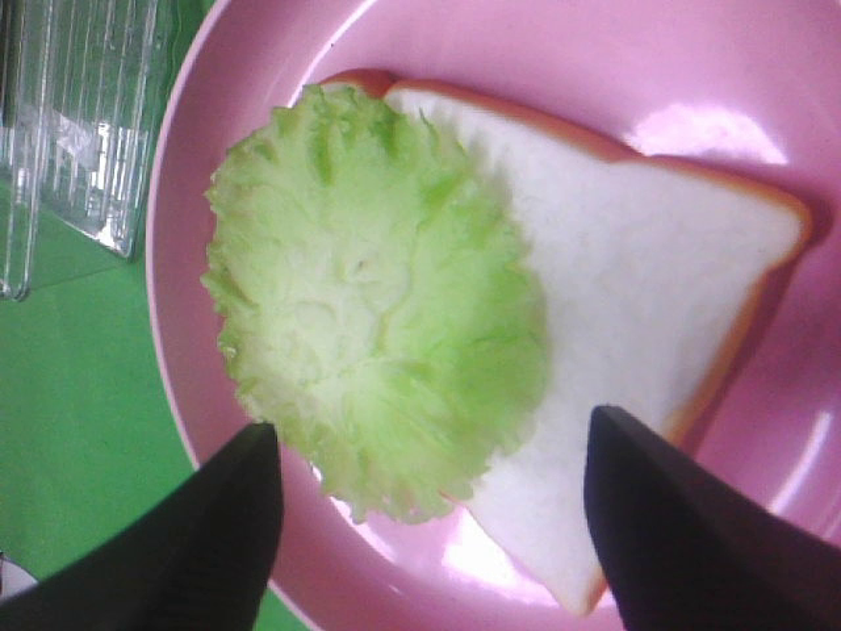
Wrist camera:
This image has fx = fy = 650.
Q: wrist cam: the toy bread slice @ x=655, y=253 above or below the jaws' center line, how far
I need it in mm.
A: up by 32 mm
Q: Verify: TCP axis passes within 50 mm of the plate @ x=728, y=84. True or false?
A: false
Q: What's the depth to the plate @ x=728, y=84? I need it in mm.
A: around 141 mm
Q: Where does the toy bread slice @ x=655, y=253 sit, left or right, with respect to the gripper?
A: right
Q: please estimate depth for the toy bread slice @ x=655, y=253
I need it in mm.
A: around 132 mm
